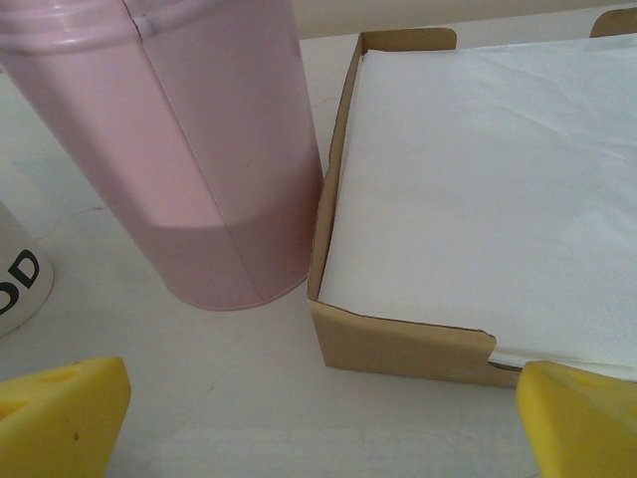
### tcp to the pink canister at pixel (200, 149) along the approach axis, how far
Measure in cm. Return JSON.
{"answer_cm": 5.7}

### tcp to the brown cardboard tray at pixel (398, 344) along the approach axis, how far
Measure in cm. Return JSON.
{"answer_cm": 3.8}

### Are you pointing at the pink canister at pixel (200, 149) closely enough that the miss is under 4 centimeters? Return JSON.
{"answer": false}

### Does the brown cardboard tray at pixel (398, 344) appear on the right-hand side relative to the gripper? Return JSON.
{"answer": true}

